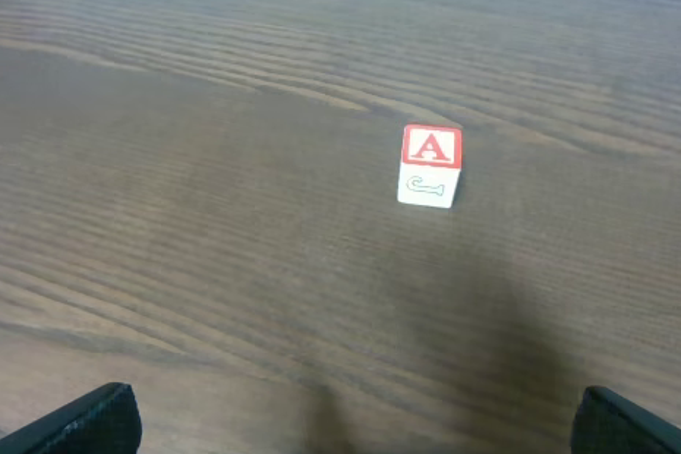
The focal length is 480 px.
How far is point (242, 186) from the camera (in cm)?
27.0
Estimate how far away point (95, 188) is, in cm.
27.1
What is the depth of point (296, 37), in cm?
35.8
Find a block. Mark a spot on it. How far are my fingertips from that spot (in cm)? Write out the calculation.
Where the fingertips would meet: at (347, 411), depth ≈ 9.5 cm
Block: at (431, 153), depth ≈ 24.0 cm
Ahead = object depth - fingertip depth = 24.0 - 9.5 = 14.5 cm
Right of the fingertips ≈ 4.1 cm
Down from the fingertips ≈ -7.9 cm
Distance = √(ahead² + right² + down²) = √(14.5² + 4.1² + (-7.9)²) = 17.0 cm
